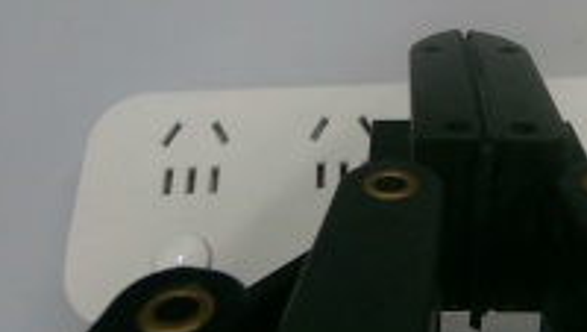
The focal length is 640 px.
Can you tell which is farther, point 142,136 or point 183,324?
point 142,136

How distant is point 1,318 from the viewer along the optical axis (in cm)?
21.4

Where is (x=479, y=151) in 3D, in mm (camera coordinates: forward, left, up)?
(84, -25, 2)

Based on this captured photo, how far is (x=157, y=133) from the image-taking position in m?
0.194

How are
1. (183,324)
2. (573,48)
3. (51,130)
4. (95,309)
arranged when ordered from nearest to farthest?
(183,324) < (95,309) < (573,48) < (51,130)

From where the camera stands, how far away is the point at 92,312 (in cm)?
17.7

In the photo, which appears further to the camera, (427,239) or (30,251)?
(30,251)

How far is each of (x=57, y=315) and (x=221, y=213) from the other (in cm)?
6.6

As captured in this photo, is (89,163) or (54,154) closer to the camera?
(89,163)

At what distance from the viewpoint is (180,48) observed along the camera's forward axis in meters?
0.242

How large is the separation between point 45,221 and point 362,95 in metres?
0.111

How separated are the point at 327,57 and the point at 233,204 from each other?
0.247 feet

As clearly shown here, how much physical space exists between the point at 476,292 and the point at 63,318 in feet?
0.510

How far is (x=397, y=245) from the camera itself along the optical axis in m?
0.067

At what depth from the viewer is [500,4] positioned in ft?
0.748

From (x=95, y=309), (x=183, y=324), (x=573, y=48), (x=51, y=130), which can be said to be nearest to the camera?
(x=183, y=324)

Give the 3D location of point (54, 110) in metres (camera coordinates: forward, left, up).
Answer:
(0.241, 0.081, 0.020)

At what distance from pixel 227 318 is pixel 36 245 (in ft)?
0.569

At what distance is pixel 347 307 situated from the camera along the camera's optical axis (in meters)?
0.061

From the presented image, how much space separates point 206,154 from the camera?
7.44 inches

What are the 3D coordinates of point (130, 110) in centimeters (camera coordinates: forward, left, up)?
(19.9, 4.6, 1.7)

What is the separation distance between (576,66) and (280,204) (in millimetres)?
118

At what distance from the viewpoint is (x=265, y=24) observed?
241mm
